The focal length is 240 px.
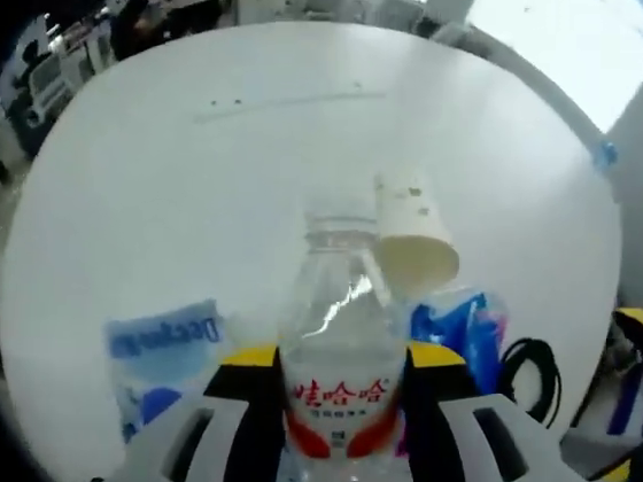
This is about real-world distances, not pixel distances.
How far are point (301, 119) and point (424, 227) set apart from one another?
21.6 centimetres

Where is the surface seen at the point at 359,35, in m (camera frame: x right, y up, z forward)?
(0.105, 0.648, 0.556)

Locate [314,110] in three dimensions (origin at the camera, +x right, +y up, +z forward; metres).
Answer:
(-0.012, 0.169, 0.285)

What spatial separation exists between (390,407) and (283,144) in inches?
9.85

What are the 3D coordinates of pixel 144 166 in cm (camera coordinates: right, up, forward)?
(-20.5, 8.3, 21.5)

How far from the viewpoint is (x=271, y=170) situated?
0.227m

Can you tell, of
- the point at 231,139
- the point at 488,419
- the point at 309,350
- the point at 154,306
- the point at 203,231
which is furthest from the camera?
the point at 231,139

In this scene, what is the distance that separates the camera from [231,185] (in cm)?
21.3

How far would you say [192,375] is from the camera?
0.121m

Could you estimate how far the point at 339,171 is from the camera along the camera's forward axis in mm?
236

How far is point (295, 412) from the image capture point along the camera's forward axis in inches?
3.09

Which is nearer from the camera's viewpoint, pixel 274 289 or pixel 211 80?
pixel 274 289

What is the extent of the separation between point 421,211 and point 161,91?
0.454 m

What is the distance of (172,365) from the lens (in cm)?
11.9

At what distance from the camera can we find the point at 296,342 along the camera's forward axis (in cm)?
8.2

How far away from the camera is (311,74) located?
0.344 meters

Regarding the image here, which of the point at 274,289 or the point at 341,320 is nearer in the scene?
the point at 341,320

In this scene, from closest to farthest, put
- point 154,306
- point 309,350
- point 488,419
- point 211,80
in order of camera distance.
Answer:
point 488,419 → point 309,350 → point 154,306 → point 211,80

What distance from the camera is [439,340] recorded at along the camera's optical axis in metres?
0.149

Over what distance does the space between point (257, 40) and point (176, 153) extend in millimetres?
450

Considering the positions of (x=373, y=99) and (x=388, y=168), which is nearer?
(x=388, y=168)

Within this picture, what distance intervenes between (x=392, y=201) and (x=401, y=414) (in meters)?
0.126

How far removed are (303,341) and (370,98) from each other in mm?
359
